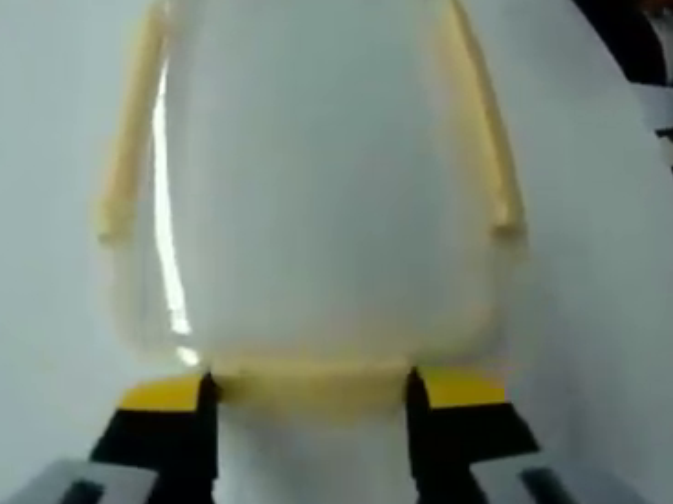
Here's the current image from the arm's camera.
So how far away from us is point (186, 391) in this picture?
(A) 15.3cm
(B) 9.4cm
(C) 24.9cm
(B) 9.4cm

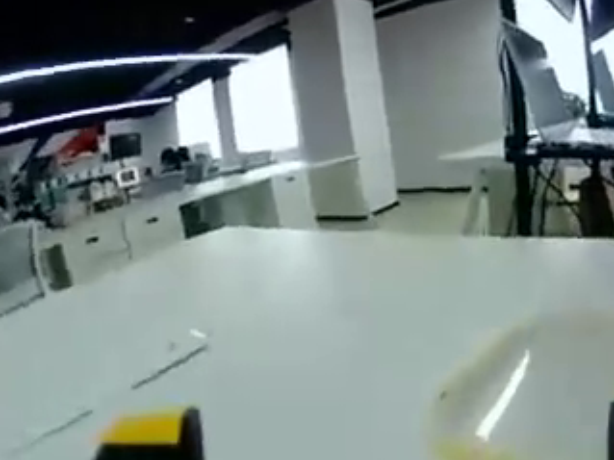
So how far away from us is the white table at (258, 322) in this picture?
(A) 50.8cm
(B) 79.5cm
(A) 50.8cm

